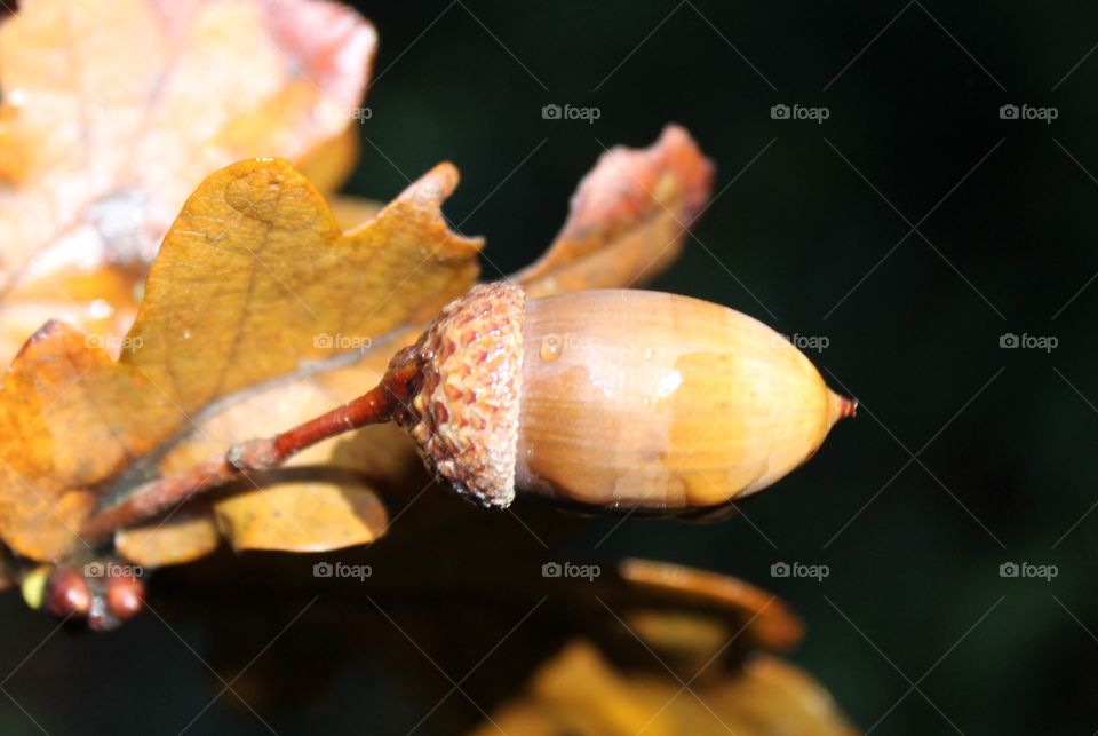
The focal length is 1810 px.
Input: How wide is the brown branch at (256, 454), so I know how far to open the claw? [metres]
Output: 0.002 m.
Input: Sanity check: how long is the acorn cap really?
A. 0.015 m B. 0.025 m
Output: A.
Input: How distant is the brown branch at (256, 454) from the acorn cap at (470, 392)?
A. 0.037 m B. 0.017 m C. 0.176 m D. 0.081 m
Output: B.
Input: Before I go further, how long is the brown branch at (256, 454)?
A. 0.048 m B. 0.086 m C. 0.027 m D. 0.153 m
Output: C.
